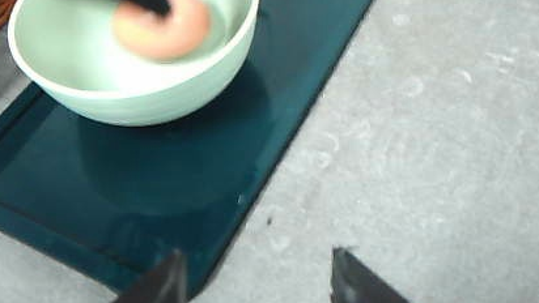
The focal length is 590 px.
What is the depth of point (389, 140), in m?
0.322
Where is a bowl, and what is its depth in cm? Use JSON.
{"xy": [66, 47], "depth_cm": 34.3}
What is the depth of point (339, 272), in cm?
11.3
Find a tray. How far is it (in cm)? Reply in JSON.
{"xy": [104, 197], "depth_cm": 31.4}
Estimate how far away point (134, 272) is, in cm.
28.3
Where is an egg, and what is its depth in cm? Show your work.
Location: (153, 37)
Endpoints: (116, 39), (208, 12)
Apparent size = sqrt((208 - 116)^2 + (39 - 12)^2) = 96 px
True size: about 5.6 cm
Depth = focal length * true size / apparent size = 590 * 5.6 / 96 = 34.4 cm
